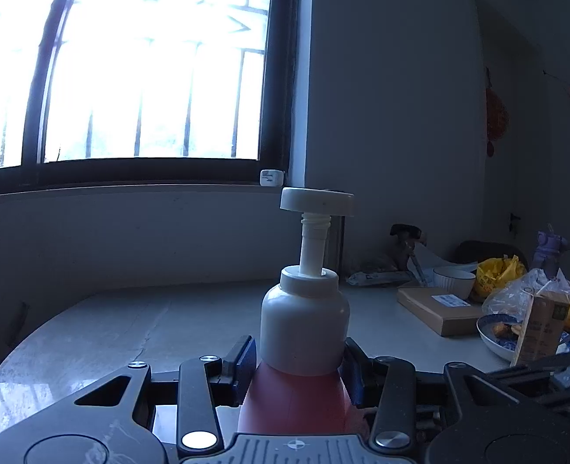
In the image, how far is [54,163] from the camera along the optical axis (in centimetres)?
79.7

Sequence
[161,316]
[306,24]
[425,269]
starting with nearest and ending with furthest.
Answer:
[161,316], [425,269], [306,24]

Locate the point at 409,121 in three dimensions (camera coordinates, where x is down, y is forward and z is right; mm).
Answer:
(-408, 1084, 443)

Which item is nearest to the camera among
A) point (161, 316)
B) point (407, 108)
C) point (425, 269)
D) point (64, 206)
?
point (161, 316)

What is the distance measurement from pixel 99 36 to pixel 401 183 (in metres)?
1.172

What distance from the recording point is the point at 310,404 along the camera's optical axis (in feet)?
0.341

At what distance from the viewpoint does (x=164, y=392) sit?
0.283 feet

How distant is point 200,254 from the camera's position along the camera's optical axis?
868 millimetres

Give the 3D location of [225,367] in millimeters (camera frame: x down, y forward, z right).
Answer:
(45, 102, -21)

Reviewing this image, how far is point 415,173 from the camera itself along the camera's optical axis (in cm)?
111.3

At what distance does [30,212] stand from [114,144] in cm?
34.8

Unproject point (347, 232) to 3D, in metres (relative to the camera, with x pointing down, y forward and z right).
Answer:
(-0.001, 1.023, 0.197)

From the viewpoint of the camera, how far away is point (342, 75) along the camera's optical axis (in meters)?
0.971

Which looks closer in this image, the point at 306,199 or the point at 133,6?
the point at 306,199

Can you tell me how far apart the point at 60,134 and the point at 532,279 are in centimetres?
132.5

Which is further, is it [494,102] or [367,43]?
[494,102]

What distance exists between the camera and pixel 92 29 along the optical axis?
80.7 centimetres

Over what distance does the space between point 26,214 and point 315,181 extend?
2.739 feet

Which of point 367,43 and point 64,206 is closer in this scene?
point 64,206

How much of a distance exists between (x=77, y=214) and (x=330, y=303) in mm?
837

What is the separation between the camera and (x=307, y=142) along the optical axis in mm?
944

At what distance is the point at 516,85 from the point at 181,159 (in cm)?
239.5

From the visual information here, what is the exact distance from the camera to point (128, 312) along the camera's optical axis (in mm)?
629
